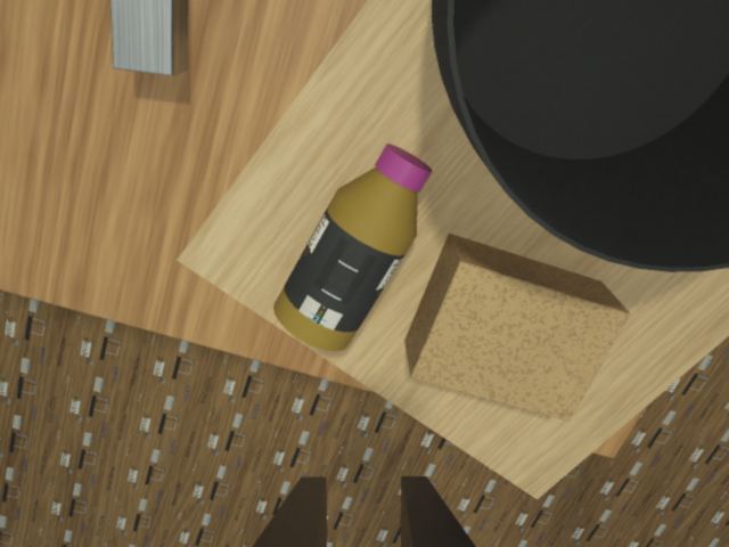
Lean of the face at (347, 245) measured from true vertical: 69 degrees
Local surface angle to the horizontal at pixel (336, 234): 42 degrees
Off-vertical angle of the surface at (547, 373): 90 degrees
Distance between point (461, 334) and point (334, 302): 7.9 centimeters
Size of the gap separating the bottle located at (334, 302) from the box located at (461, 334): 2.5 centimeters
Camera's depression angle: 66 degrees
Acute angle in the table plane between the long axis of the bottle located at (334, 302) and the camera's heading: 32 degrees
